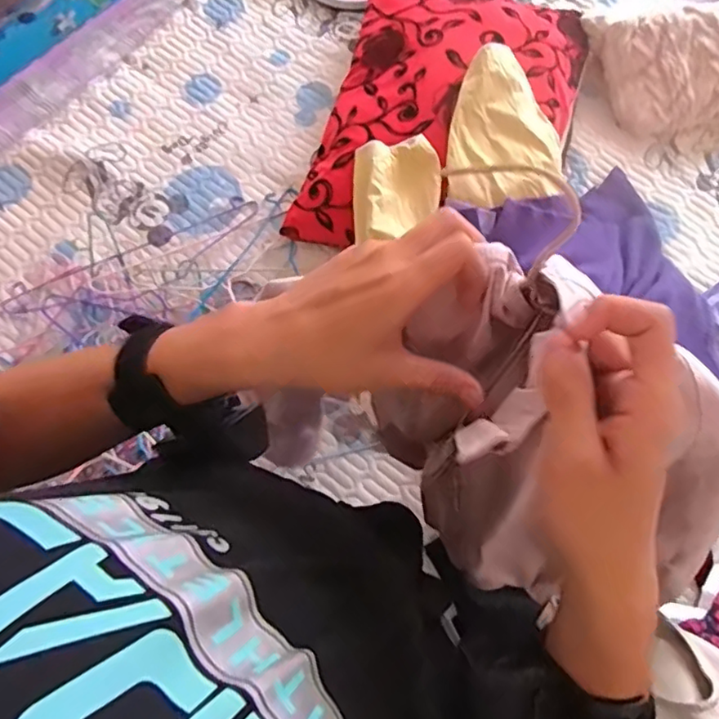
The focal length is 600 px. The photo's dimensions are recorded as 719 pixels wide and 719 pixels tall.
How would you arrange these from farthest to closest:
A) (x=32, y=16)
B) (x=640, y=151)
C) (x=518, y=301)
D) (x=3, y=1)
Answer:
(x=3, y=1) > (x=32, y=16) > (x=640, y=151) > (x=518, y=301)

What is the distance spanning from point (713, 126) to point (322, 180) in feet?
2.54

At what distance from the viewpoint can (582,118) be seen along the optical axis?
1.11 meters

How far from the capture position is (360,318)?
0.32m

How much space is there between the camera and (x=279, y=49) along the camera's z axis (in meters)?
1.21

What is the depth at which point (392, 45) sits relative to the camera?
1041 mm

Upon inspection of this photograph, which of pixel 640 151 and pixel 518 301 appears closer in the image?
pixel 518 301

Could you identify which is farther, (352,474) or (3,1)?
(3,1)

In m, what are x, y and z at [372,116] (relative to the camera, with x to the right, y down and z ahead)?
(0.027, -0.434, 1.024)

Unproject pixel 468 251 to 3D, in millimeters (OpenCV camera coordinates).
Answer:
(60, -60, 317)

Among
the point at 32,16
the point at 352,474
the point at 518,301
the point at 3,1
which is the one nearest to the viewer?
the point at 518,301

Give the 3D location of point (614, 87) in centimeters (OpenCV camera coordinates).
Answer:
(50.8, -54.5, 109.4)

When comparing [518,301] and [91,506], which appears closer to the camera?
[91,506]

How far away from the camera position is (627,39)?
1044 millimetres

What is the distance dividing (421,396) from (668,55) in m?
1.02

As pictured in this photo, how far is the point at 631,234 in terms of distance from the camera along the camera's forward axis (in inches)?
39.59

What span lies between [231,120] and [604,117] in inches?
29.27

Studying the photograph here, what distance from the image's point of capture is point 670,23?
102.2 centimetres

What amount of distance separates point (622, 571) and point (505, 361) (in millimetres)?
125

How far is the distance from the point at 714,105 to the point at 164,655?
125.3 cm

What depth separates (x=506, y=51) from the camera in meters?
0.96

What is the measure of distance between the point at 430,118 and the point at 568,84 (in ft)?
0.95

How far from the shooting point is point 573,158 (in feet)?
3.60
